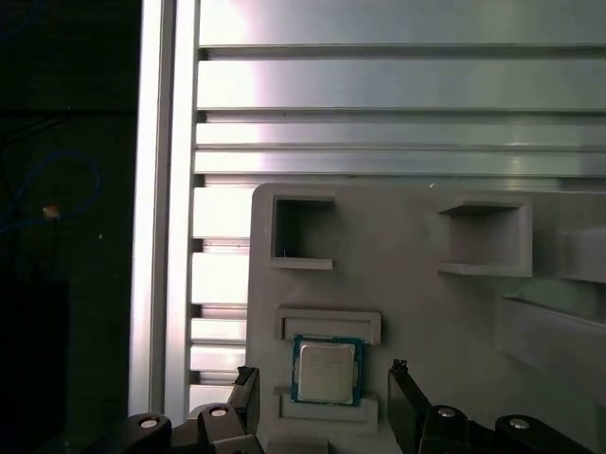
The depth of the point at 52,129 is 111.8 cm.
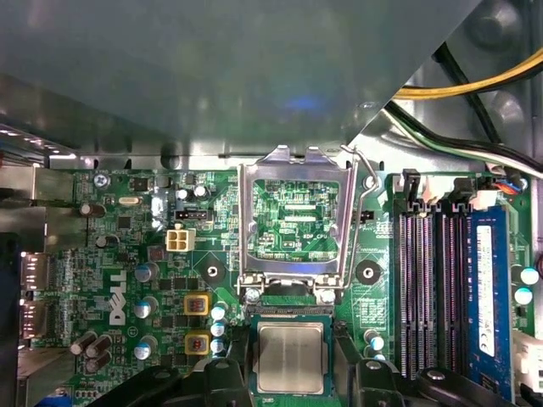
The depth of the point at 101,265 is 16.5 cm.
